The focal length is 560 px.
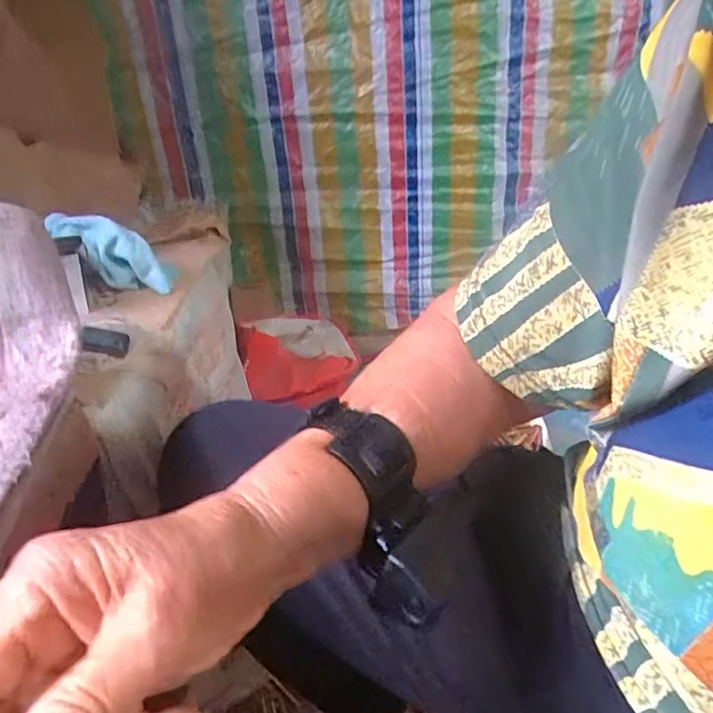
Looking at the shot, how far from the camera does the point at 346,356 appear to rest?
4.226 ft

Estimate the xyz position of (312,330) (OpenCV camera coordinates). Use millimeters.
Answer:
(-97, -58, 1250)

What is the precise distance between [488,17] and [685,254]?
3.598 feet

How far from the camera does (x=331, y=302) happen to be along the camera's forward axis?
1306 mm

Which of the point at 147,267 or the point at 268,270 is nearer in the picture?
the point at 147,267

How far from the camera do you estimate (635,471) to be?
0.783 feet

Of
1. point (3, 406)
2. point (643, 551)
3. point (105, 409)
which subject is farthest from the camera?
point (105, 409)

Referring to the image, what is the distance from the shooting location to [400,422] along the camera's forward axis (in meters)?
0.271

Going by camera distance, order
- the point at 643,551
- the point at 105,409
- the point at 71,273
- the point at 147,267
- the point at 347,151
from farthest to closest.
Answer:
the point at 347,151
the point at 147,267
the point at 71,273
the point at 105,409
the point at 643,551

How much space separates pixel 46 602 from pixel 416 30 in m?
1.158

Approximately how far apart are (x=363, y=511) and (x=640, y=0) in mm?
1283

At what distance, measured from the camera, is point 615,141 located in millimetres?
236

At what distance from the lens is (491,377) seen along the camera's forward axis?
306mm

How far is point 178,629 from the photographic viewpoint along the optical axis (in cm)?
16.6

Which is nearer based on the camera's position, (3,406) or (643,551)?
(643,551)

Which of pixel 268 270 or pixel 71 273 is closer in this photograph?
pixel 71 273

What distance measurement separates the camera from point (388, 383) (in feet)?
0.955

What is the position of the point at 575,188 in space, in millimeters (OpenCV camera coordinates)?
(98, -75, 253)

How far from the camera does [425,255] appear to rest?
1293 mm

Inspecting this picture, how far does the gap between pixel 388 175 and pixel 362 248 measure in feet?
0.565

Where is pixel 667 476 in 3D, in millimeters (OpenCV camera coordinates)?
(121, 47, 220)

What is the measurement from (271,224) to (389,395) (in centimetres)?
102.1

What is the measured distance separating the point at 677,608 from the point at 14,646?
0.225m
